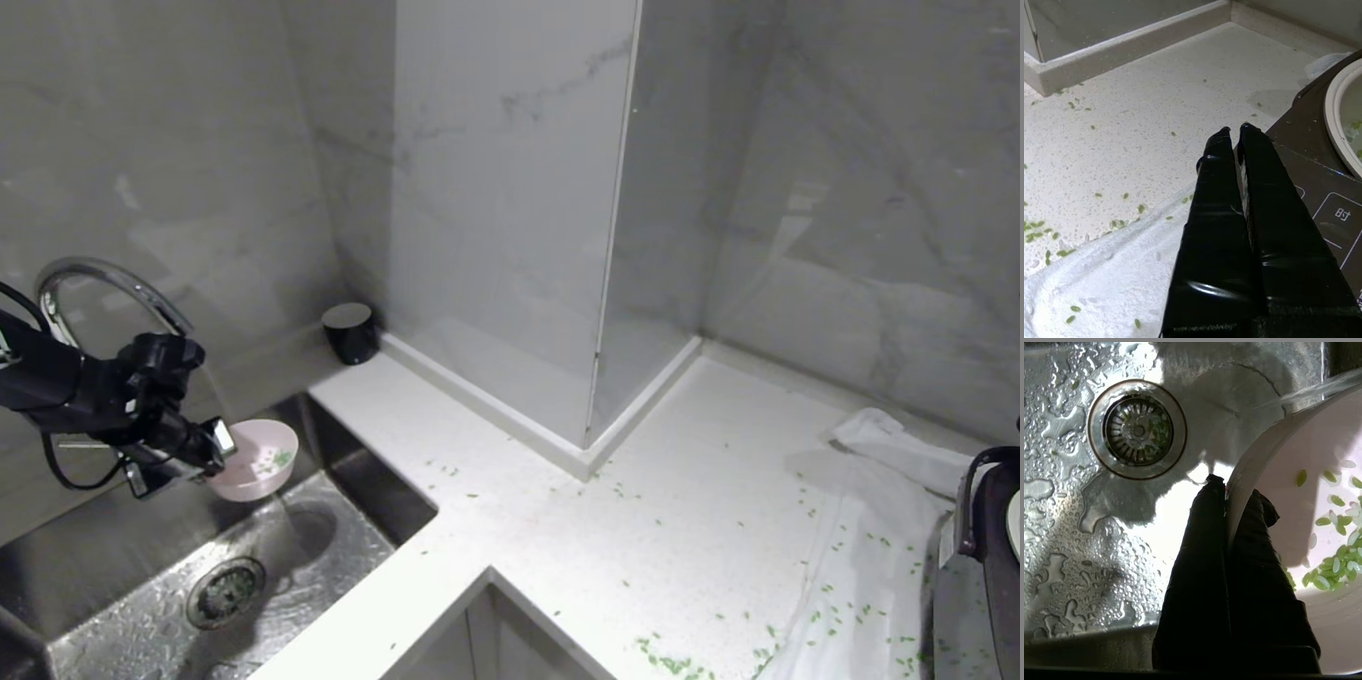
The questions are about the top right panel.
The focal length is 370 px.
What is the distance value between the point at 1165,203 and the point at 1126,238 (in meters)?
0.058

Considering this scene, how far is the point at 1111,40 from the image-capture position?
24.11 inches

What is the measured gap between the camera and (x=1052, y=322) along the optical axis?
319 millimetres

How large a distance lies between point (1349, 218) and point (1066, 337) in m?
0.255

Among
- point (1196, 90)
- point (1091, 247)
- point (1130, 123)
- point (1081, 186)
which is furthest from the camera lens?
point (1196, 90)

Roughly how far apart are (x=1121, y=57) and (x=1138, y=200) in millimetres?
308

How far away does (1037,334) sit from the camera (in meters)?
0.313

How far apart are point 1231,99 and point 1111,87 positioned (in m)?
0.189

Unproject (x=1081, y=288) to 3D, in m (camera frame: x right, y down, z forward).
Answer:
(-0.098, 0.106, 0.340)

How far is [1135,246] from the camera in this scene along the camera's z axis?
1.225 ft

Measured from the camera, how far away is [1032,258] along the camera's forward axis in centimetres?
37.0

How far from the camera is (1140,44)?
0.644 metres

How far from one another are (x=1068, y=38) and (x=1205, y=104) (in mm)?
225

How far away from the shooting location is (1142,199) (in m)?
0.423

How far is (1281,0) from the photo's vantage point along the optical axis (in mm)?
689

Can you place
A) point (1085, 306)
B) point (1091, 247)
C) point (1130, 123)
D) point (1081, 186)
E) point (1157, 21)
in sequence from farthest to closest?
point (1157, 21) → point (1130, 123) → point (1081, 186) → point (1091, 247) → point (1085, 306)

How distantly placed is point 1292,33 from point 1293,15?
0.031 m

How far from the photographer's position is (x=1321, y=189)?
17.0 cm

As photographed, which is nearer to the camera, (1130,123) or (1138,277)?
(1138,277)

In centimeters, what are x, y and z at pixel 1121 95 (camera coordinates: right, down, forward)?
(-10.9, -11.1, 57.2)

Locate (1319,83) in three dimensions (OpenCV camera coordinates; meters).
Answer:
(0.104, -0.070, 0.300)

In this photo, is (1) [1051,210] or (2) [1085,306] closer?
(2) [1085,306]

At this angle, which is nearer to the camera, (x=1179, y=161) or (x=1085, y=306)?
(x=1085, y=306)
